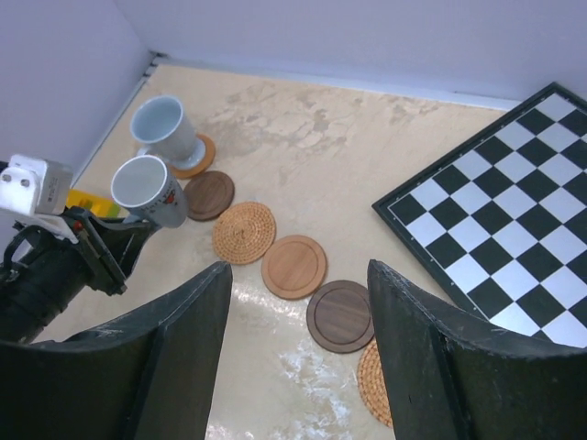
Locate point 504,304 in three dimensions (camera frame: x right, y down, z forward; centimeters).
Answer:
(22.5, 8.7, 39.4)

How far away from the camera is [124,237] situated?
38.7 centimetres

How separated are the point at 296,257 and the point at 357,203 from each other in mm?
114

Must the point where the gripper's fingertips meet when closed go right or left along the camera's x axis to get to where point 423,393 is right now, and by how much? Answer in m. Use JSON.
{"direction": "right", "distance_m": 0.029}

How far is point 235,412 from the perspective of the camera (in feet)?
1.410

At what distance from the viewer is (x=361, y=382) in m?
0.409

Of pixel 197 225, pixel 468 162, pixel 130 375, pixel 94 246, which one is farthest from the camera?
pixel 197 225

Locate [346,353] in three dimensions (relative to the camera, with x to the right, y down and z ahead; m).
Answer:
(0.054, 0.151, 0.427)

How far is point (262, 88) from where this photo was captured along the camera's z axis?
651 mm

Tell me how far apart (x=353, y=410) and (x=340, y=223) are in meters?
0.234

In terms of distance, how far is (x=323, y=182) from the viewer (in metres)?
0.537

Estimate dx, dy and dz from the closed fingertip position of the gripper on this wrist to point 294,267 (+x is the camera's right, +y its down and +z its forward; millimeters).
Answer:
(-6, 38, 335)

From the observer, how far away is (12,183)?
0.271 metres

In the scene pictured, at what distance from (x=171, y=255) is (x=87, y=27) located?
0.472m

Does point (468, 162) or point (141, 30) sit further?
point (141, 30)

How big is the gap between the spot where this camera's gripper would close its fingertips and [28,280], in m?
0.274

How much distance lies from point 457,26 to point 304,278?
0.393 metres

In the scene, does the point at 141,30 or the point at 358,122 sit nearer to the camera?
the point at 358,122

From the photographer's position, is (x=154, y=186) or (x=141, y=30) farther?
(x=141, y=30)

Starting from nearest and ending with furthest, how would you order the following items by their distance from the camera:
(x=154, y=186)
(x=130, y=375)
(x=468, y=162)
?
(x=130, y=375) < (x=154, y=186) < (x=468, y=162)

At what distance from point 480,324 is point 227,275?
0.094 m

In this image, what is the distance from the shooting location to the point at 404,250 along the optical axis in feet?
1.531

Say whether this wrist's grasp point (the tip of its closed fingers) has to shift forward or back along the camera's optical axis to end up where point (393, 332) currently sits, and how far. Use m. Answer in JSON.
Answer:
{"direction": "back", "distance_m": 0.042}

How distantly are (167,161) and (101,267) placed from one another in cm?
27.5

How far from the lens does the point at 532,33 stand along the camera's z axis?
0.448 m

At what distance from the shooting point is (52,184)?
0.922ft

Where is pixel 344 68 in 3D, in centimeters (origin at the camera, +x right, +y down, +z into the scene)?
(7.5, -26.9, 61.5)
